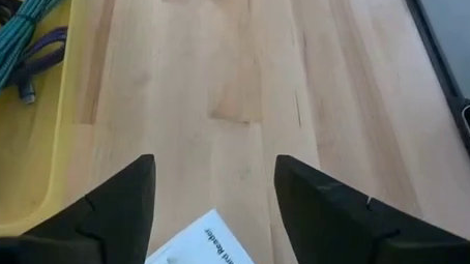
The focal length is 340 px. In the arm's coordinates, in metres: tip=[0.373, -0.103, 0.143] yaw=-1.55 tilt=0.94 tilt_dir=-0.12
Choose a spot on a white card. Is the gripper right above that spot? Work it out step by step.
White card: at (204, 258)
Spot straight below the gripper: (163, 253)
Gap right in the image ≈ 0.029 m
Gap up in the image ≈ -0.003 m
Image right, in the arm's axes = (cos(yaw), sin(yaw)) = (cos(-1.55), sin(-1.55)) = (0.021, -1.000)
Image up, in the arm's axes = (-sin(yaw), cos(yaw)) = (1.000, 0.021)
Move = gap right * image right + gap up * image up = 0.029 * (0.021, -1.000) + (-0.003) * (1.000, 0.021) = (-0.002, -0.029) m
Goal = tip + move = (0.373, -0.103) + (-0.002, -0.029) = (0.371, -0.132) m
Length of the move = sqrt((-0.002)^2 + (-0.029)^2) = 0.029 m
Lined up (within 0.02 m)? 0.029 >= 0.02, so no
